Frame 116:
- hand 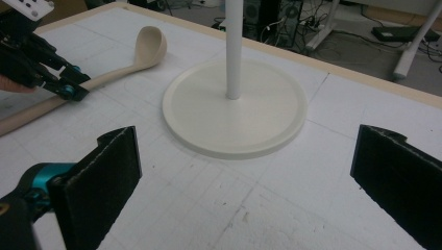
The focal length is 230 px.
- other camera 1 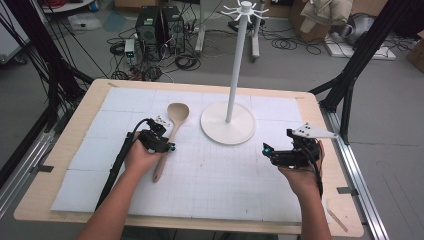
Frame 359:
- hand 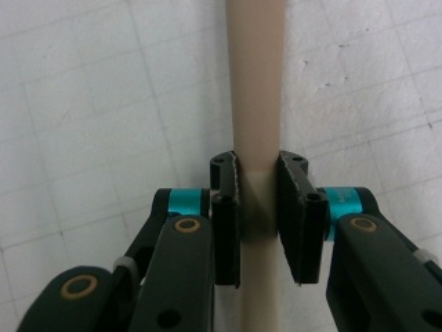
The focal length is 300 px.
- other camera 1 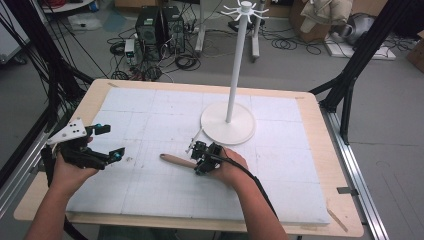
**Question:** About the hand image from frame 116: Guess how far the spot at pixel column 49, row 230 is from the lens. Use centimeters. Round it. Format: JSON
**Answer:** {"result_cm": 22}

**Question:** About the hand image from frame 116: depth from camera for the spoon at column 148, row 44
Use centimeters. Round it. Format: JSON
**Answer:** {"result_cm": 41}

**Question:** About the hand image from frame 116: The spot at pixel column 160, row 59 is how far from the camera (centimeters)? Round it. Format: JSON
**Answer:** {"result_cm": 42}

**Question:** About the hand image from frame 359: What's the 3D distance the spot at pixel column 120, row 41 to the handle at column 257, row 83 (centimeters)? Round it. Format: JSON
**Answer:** {"result_cm": 6}

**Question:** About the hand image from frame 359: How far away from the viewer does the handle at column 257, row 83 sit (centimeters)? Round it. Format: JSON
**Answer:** {"result_cm": 9}

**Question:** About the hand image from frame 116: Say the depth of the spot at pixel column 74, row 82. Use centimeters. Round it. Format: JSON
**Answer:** {"result_cm": 32}

